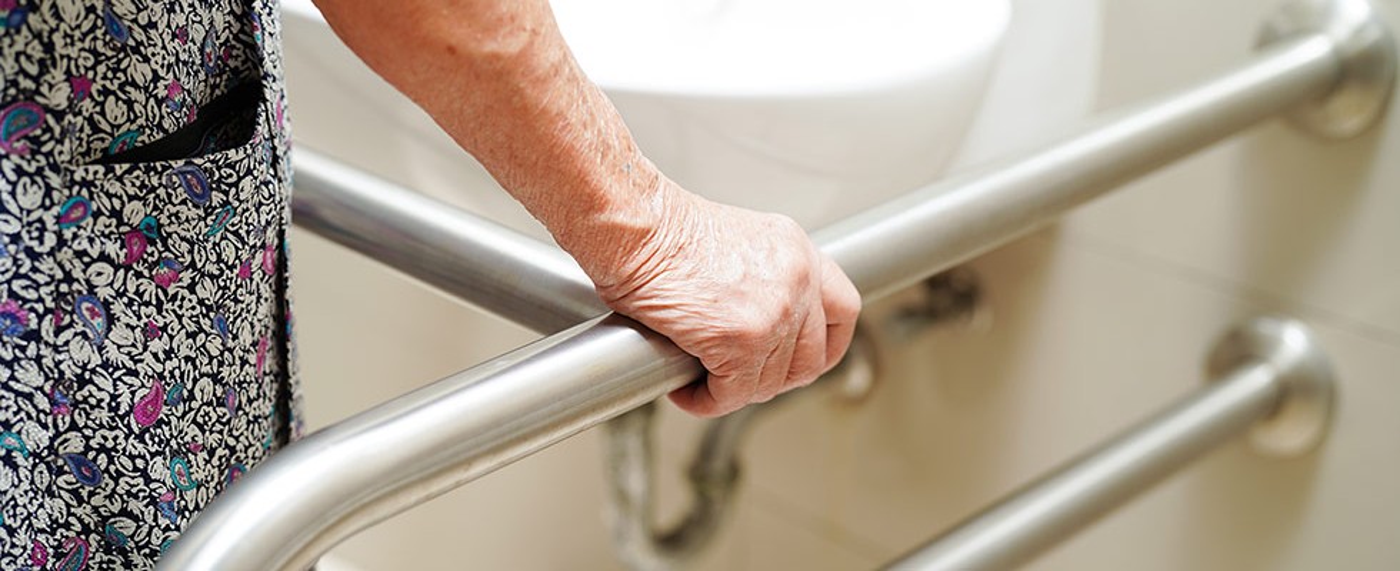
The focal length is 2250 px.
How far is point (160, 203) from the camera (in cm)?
76.7
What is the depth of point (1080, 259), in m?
1.274
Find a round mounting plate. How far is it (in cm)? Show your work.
Pixel: (1293, 380)
Opposite edges: (1252, 320), (1315, 446)
Apparent span = sqrt((1315 - 1252)**2 + (446 - 320)**2) = 141 px
True span ~ 7.5 cm
Depth = focal length * true span / apparent span = 2250 * 7.5 / 141 = 119.7 cm
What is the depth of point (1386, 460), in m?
1.179
